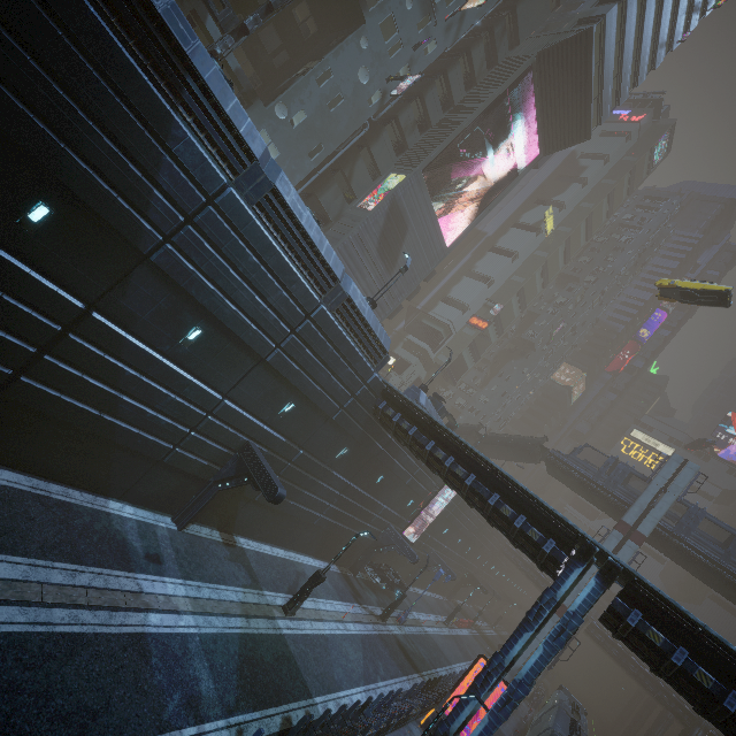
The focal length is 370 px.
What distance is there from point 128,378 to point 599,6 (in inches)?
1806

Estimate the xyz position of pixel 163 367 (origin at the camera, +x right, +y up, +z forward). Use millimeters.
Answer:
(-7618, 21, 13734)

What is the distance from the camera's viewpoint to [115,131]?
1003cm

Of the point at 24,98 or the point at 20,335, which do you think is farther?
the point at 20,335

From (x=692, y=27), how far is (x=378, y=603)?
6437cm

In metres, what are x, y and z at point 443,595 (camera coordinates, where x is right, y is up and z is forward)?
(10.69, -32.25, 52.25)

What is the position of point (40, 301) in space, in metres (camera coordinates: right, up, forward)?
(-9.54, 1.93, 10.73)

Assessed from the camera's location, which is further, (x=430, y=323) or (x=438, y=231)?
(x=430, y=323)

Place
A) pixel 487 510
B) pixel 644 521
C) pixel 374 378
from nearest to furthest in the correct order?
1. pixel 487 510
2. pixel 374 378
3. pixel 644 521

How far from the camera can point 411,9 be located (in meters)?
25.3

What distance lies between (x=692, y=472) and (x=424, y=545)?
25.3 metres

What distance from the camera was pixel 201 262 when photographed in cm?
1286

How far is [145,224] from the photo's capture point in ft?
37.4

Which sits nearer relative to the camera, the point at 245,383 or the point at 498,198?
the point at 245,383

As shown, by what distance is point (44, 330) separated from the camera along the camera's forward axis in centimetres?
1109

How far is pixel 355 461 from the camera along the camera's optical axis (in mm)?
24312

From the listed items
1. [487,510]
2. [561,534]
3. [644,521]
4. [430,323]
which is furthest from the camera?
[430,323]

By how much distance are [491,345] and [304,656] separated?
53.4m

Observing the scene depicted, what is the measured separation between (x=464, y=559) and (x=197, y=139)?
5322 cm

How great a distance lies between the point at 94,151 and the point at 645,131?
283 ft

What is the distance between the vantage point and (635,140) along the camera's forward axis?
64188 millimetres

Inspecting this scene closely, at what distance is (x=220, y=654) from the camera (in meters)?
13.0

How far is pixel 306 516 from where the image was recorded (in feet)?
77.0
